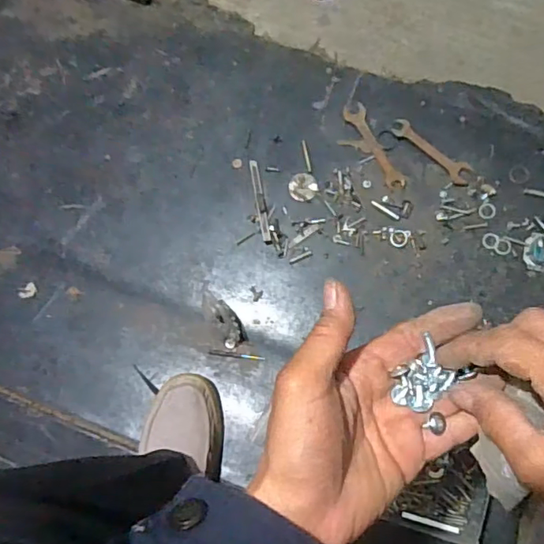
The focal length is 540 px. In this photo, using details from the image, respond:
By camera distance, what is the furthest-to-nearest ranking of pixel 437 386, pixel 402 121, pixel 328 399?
pixel 402 121 → pixel 437 386 → pixel 328 399

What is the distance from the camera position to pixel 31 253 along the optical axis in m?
0.74

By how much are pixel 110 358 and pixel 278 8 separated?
53.4 cm

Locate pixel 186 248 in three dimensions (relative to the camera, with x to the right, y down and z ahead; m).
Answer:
(-0.111, -0.029, 0.725)

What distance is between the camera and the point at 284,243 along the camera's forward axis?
2.350ft

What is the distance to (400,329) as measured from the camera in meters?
0.31

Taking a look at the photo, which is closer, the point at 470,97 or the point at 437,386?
the point at 437,386

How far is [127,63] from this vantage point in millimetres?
794

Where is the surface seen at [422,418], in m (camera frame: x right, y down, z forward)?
(0.088, 0.085, 0.303)

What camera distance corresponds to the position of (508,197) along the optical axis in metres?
0.71

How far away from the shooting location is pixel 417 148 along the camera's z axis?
73.1 cm

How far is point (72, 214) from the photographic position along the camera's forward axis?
74.2 cm

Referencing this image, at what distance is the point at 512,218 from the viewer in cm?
70.4

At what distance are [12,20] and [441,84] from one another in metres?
0.60

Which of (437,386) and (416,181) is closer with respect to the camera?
(437,386)

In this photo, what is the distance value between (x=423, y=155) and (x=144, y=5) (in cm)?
44.7

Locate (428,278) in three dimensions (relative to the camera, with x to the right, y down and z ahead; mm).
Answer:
(206, 10, 699)

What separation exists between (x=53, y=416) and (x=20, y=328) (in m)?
0.12

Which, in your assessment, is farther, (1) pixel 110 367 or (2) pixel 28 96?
(2) pixel 28 96

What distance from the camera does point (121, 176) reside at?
0.75m

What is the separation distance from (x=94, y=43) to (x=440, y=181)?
0.52 meters

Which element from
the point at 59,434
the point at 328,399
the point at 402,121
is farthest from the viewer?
the point at 402,121

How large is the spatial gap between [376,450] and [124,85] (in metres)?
0.66
